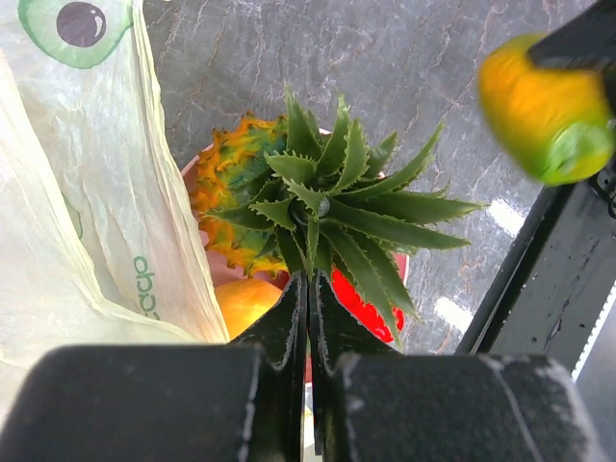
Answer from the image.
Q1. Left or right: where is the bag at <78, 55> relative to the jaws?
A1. Left.

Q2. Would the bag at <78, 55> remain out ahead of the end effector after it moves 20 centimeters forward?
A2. No.

